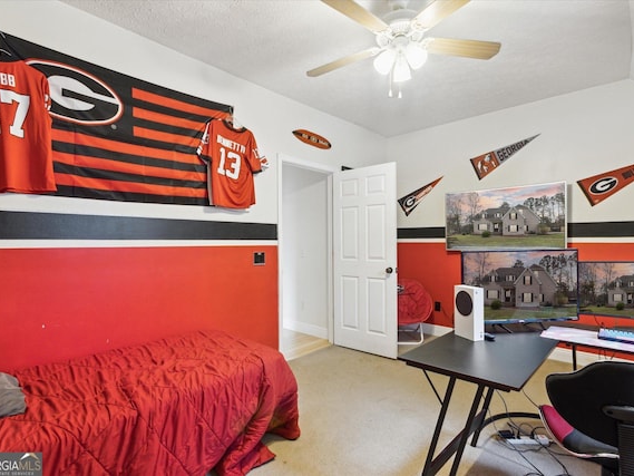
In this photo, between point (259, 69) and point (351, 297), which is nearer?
point (259, 69)

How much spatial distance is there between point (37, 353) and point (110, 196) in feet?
3.47

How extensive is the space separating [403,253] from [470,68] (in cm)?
239

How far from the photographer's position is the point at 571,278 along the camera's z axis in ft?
6.36

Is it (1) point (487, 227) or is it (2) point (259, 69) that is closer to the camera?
(2) point (259, 69)

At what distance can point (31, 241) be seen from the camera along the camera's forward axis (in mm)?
1998

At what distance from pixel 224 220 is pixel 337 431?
6.19 feet

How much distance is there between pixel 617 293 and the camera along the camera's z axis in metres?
1.87

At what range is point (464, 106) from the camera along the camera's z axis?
356 centimetres

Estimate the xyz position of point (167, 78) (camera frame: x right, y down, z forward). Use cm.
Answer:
(-117, -125, 258)

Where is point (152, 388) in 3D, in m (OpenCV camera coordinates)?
(-0.82, 0.75, 1.65)

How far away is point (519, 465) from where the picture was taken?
1799 mm

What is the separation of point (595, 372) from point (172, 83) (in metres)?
3.10

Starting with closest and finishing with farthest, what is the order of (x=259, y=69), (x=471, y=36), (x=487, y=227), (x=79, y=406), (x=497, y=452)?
(x=79, y=406) → (x=497, y=452) → (x=471, y=36) → (x=259, y=69) → (x=487, y=227)

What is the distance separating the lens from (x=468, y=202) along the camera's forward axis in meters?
3.83

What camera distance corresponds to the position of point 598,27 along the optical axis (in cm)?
217

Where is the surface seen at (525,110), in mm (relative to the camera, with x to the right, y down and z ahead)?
(2303, -1400, 3490)

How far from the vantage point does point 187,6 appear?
2088 mm

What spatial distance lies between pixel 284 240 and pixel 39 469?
11.7 ft

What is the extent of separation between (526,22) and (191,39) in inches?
93.5

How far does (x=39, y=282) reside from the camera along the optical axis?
2.02m

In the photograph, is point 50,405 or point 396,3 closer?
point 50,405

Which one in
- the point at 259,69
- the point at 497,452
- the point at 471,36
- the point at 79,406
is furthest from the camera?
the point at 259,69
